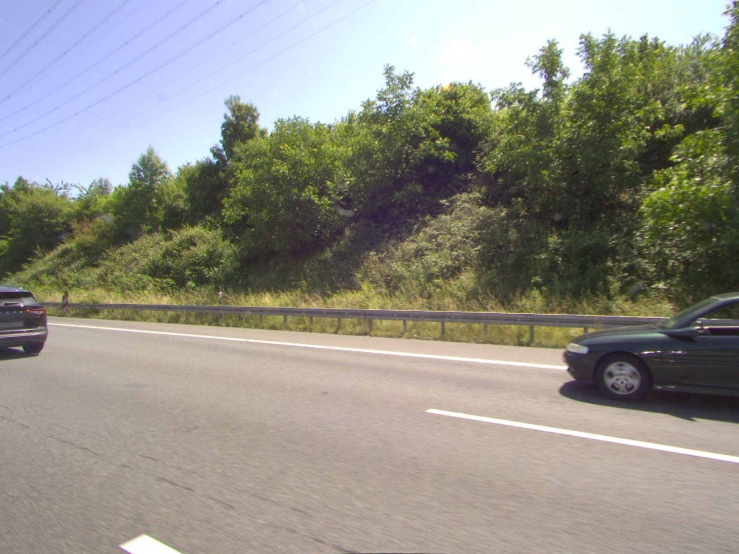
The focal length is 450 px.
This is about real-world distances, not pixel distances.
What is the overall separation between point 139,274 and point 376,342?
20.9 metres

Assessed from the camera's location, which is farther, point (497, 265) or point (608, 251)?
point (497, 265)

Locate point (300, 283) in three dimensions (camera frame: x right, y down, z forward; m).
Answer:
(-3.41, 0.30, 22.72)

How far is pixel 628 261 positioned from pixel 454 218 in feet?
27.3

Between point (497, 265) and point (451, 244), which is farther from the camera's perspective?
point (451, 244)

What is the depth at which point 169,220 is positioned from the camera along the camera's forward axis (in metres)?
39.0

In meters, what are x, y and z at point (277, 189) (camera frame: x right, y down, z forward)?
(-4.87, -4.50, 24.42)

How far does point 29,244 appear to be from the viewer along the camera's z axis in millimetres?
47939

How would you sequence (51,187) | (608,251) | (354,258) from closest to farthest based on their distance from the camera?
(608,251) < (354,258) < (51,187)

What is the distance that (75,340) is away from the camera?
13.8m

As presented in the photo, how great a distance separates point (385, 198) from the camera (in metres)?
24.1

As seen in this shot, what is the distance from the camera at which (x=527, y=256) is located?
632 inches

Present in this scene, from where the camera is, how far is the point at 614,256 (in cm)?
1480

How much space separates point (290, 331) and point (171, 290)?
1344cm

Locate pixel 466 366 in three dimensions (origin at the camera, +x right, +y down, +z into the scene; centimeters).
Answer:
(186, 165, 859)

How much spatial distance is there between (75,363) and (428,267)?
40.2 feet

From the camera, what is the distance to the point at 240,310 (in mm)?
18815

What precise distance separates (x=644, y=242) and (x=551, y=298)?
391 cm

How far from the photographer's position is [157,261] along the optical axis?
1159 inches

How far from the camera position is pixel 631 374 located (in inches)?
225

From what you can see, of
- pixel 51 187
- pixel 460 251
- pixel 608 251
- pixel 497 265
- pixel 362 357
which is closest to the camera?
pixel 362 357

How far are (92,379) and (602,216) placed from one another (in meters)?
17.2

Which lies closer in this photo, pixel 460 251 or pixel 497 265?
pixel 497 265
